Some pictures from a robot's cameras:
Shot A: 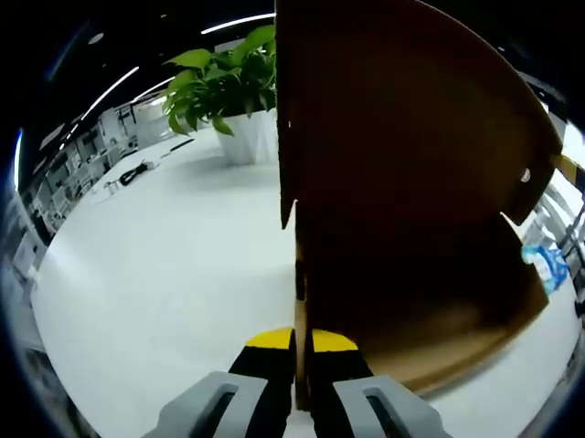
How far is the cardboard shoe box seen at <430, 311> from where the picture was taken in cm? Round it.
16cm
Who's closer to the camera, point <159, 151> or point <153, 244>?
Point <153, 244>
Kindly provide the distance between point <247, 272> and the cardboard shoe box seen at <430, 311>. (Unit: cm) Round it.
22cm
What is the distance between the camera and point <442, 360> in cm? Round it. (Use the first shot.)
12cm
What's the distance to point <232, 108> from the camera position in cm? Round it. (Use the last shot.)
30cm
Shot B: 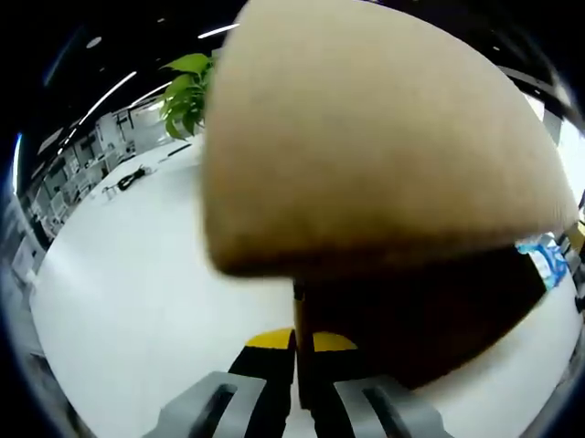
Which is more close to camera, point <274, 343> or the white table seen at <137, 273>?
Point <274, 343>
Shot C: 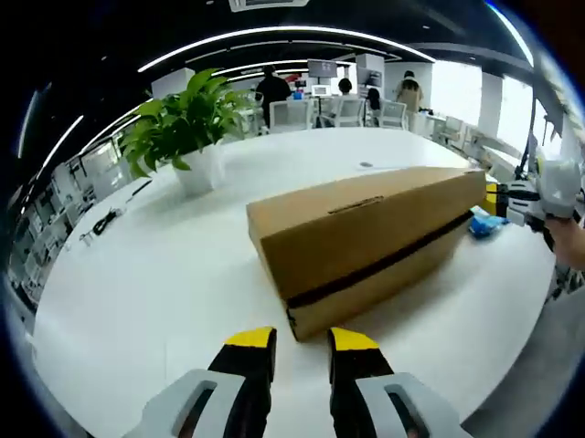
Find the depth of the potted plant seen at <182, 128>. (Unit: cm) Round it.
33cm
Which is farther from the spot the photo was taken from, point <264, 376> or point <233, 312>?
Point <233, 312>
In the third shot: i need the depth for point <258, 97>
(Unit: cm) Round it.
210cm
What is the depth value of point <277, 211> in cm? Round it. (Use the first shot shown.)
30cm
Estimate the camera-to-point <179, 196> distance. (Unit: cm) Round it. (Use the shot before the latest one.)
37cm
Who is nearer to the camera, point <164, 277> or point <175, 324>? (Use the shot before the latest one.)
Point <175, 324>
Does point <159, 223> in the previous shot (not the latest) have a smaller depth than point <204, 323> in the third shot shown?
No
